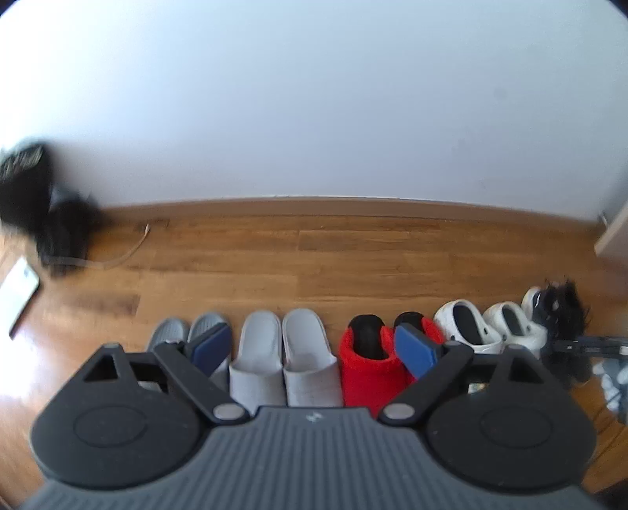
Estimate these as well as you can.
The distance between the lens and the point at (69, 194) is 28.3 in.
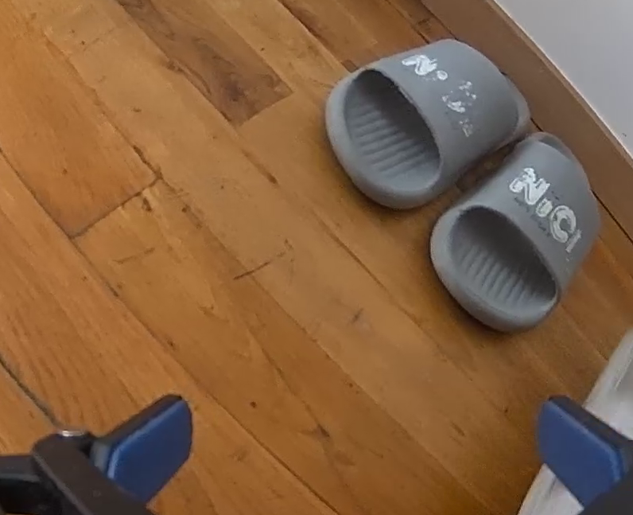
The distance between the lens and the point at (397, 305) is 14.6 in.
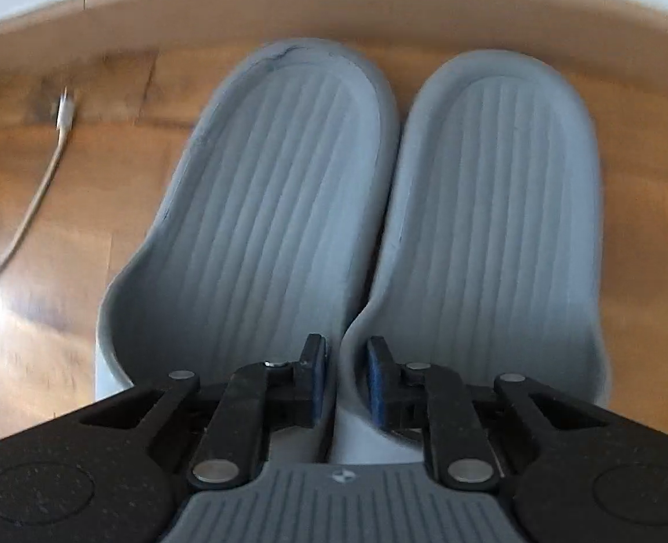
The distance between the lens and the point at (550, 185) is 6.1 in.
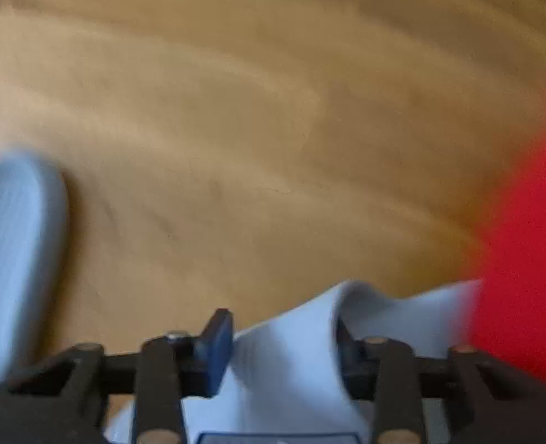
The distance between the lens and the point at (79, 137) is 8.6 in.
